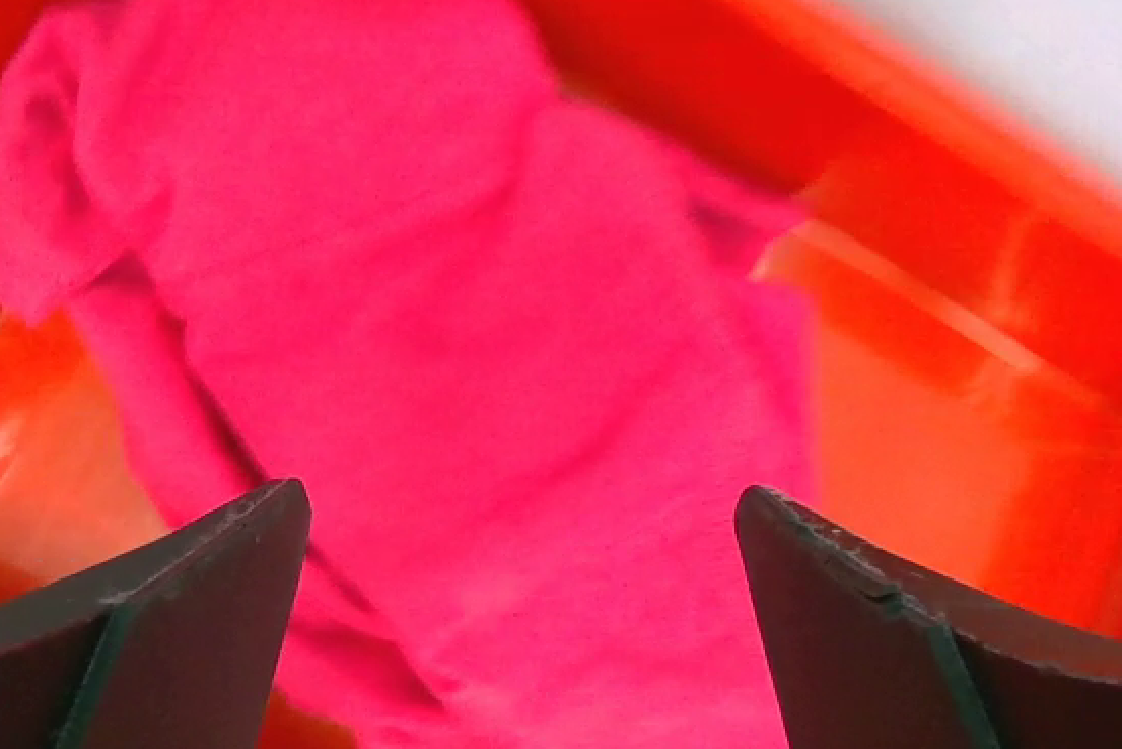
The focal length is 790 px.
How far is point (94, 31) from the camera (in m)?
0.212
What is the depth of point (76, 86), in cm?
21.2
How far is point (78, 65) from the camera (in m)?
0.210
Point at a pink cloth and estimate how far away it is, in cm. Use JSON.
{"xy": [388, 273], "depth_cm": 22.0}
